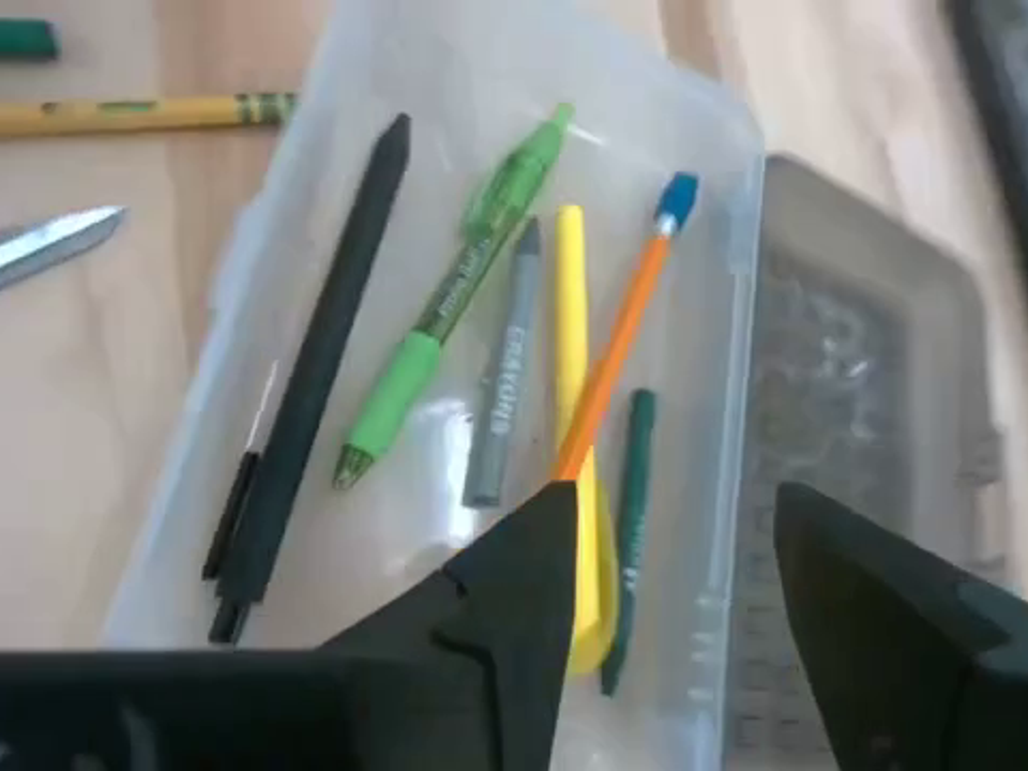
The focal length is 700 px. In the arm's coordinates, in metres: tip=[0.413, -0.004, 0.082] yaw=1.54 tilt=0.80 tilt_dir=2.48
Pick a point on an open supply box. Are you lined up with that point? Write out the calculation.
Open supply box: pixel (422, 446)
Spot straight below the gripper: (467, 533)
Gap right in the image: about -0.014 m
Gap up in the image: about 0.023 m
Image right, in the arm's axes = (cos(yaw), sin(yaw)) = (cos(1.54), sin(1.54)) = (0.031, 1.000)
Image up, in the arm's axes = (-sin(yaw), cos(yaw)) = (-1.000, 0.031)
Move = gap right * image right + gap up * image up = -0.014 * (0.031, 1.000) + 0.023 * (-1.000, 0.031) = (-0.023, -0.013) m
Target = tip + move = (0.413, -0.004) + (-0.023, -0.013) = (0.390, -0.017) m
Length of the move = sqrt((-0.023)^2 + (-0.013)^2) = 0.026 m
Lined up (within 0.02 m)? 0.026 >= 0.02, so no
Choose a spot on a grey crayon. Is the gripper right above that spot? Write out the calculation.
Grey crayon: pixel (504, 367)
Spot straight below the gripper: (467, 533)
Gap right in the image: about 0.007 m
Gap up in the image: about 0.046 m
Image right, in the arm's axes = (cos(yaw), sin(yaw)) = (cos(1.54), sin(1.54)) = (0.031, 1.000)
Image up, in the arm's axes = (-sin(yaw), cos(yaw)) = (-1.000, 0.031)
Move = gap right * image right + gap up * image up = 0.007 * (0.031, 1.000) + 0.046 * (-1.000, 0.031) = (-0.046, 0.008) m
Target = tip + move = (0.413, -0.004) + (-0.046, 0.008) = (0.367, 0.004) m
Length of the move = sqrt((-0.046)^2 + 0.008^2) = 0.047 m
Lined up (within 0.02 m)? 0.047 >= 0.02, so no
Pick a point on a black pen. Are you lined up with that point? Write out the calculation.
Black pen: pixel (303, 437)
Spot straight below the gripper: (467, 533)
Gap right in the image: about -0.045 m
Gap up in the image: about 0.021 m
Image right, in the arm's axes = (cos(yaw), sin(yaw)) = (cos(1.54), sin(1.54)) = (0.031, 1.000)
Image up, in the arm's axes = (-sin(yaw), cos(yaw)) = (-1.000, 0.031)
Move = gap right * image right + gap up * image up = -0.045 * (0.031, 1.000) + 0.021 * (-1.000, 0.031) = (-0.022, -0.044) m
Target = tip + move = (0.413, -0.004) + (-0.022, -0.044) = (0.391, -0.048) m
Length of the move = sqrt((-0.022)^2 + (-0.044)^2) = 0.049 m
Lined up (within 0.02 m)? 0.049 >= 0.02, so no
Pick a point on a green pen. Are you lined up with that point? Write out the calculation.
Green pen: pixel (448, 300)
Spot straight below the gripper: (467, 533)
Gap right in the image: about -0.013 m
Gap up in the image: about 0.061 m
Image right, in the arm's axes = (cos(yaw), sin(yaw)) = (cos(1.54), sin(1.54)) = (0.031, 1.000)
Image up, in the arm's axes = (-sin(yaw), cos(yaw)) = (-1.000, 0.031)
Move = gap right * image right + gap up * image up = -0.013 * (0.031, 1.000) + 0.061 * (-1.000, 0.031) = (-0.061, -0.011) m
Target = tip + move = (0.413, -0.004) + (-0.061, -0.011) = (0.352, -0.015) m
Length of the move = sqrt((-0.061)^2 + (-0.011)^2) = 0.062 m
Lined up (within 0.02 m)? 0.062 >= 0.02, so no
